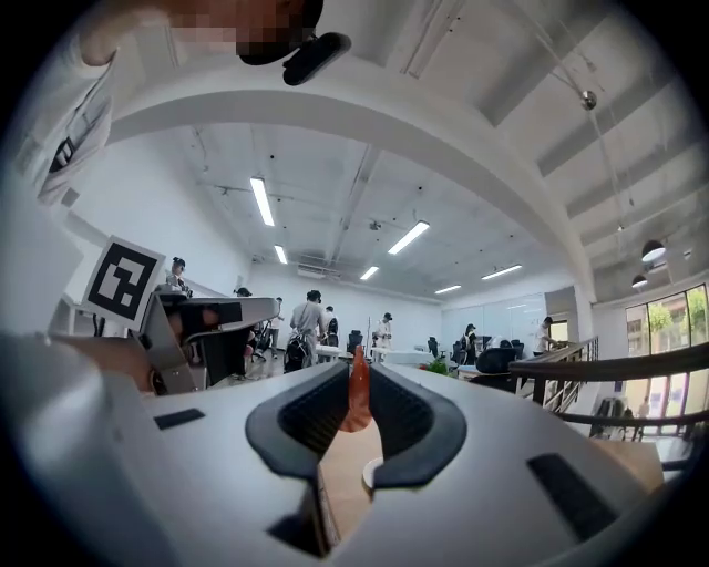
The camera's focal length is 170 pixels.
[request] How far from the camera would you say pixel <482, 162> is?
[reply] approximately 0.82 m
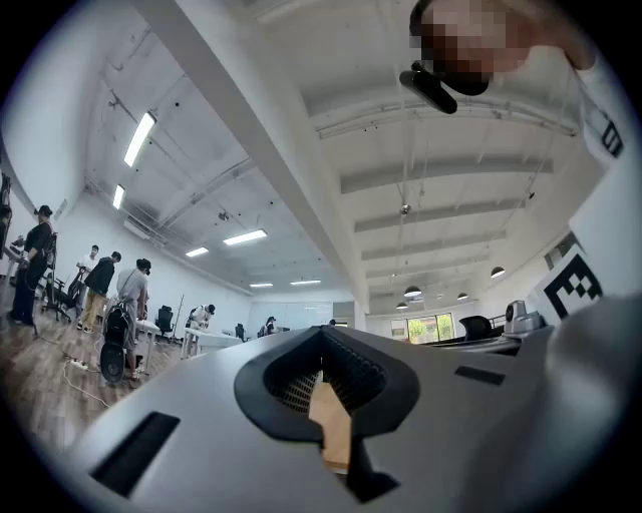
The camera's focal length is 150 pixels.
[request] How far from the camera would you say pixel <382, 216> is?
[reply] approximately 3.74 m
